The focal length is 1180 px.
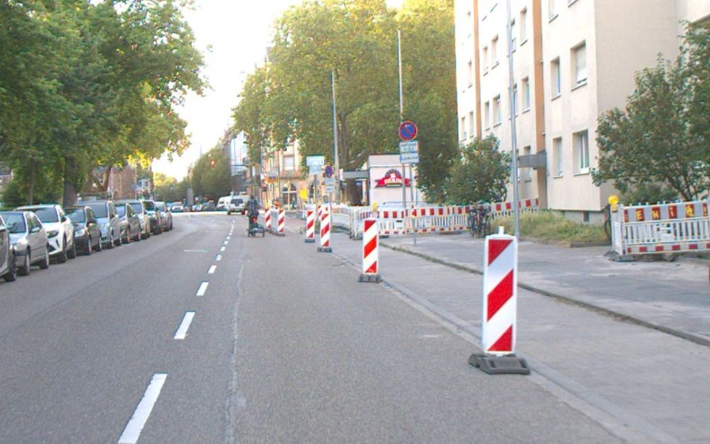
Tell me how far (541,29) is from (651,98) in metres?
17.2

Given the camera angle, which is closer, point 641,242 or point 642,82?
point 641,242

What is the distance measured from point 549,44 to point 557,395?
1432 inches

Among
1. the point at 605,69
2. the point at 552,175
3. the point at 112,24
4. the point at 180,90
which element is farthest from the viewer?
the point at 180,90

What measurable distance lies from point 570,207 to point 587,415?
33611 mm

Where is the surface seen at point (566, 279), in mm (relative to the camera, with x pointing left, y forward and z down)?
(-3627, 20629, 936)

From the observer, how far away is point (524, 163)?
45936mm

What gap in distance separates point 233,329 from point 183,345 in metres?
1.80

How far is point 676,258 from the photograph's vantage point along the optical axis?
2410cm

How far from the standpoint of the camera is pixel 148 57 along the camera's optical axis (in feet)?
212

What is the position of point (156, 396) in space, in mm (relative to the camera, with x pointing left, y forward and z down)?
(1584, 9335, 1324)

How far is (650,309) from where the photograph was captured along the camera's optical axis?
15210 mm

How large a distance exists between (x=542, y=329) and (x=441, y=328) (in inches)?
49.9

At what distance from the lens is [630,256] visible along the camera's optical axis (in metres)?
24.5

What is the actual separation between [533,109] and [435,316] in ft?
110

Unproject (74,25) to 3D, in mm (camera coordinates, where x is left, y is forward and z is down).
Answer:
(12121, 50108, -8081)

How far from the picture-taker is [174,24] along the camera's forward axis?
211ft

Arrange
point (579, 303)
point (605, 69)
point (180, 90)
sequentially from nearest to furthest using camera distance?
point (579, 303) → point (605, 69) → point (180, 90)

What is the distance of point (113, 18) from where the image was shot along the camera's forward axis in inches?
2399

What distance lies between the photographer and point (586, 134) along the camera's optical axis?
133ft

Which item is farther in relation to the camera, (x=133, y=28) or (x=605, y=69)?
(x=133, y=28)

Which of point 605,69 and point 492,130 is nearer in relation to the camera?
point 605,69

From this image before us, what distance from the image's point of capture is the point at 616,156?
3369 cm
